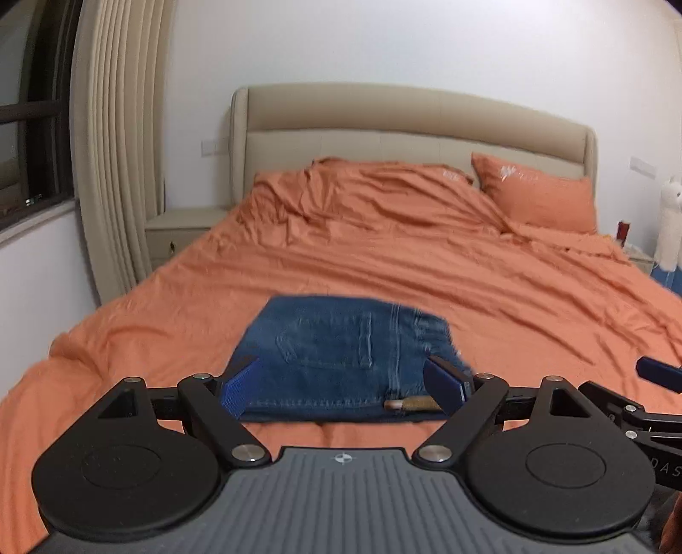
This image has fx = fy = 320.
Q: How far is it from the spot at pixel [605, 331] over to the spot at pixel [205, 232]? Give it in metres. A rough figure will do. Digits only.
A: 1.4
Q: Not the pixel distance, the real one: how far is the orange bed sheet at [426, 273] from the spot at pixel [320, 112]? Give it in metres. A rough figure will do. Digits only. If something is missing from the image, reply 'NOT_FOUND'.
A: 1.0
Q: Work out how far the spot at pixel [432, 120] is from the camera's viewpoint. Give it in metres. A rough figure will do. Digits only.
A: 1.3
